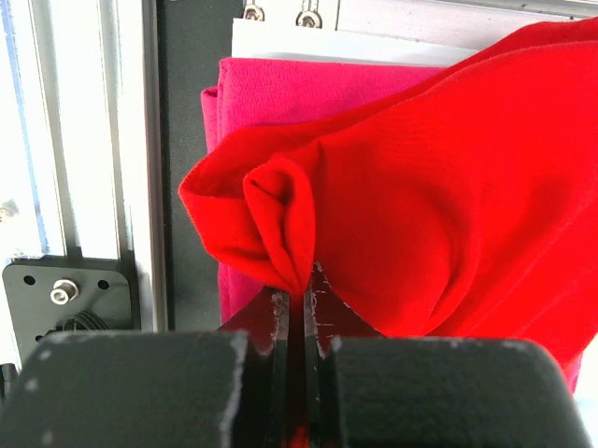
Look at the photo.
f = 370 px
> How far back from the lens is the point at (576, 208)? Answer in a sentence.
I'd estimate 159 millimeters.
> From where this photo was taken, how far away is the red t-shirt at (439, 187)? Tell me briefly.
About 155 millimeters.
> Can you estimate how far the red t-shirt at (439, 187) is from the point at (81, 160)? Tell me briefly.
Estimated: 179 millimeters.
